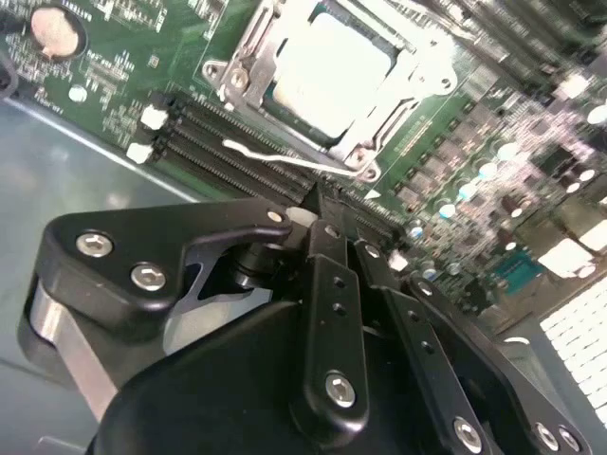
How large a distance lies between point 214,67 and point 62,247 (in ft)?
0.45

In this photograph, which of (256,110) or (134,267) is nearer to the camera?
(134,267)

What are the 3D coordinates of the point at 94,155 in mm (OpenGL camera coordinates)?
(-105, 35, -189)

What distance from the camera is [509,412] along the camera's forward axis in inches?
3.22

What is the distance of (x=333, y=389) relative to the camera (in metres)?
0.06

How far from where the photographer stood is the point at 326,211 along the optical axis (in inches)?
5.38

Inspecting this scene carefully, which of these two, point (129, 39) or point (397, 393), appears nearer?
point (397, 393)

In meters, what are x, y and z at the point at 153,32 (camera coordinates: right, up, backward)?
(-0.067, 0.087, -0.169)

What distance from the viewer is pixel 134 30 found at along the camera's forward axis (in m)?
0.17

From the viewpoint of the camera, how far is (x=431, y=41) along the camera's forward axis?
0.538 feet

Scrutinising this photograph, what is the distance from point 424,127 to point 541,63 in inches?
2.17

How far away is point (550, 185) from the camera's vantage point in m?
0.20

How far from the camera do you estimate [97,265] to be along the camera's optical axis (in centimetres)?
6.6

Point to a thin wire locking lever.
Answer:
(275, 156)

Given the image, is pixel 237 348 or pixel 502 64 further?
pixel 502 64

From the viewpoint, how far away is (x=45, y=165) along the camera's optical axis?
16.7 centimetres

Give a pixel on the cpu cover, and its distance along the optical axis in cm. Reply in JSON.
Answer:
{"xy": [248, 59], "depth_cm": 16.7}

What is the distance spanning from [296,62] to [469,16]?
0.248 ft

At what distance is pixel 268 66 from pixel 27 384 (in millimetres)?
146
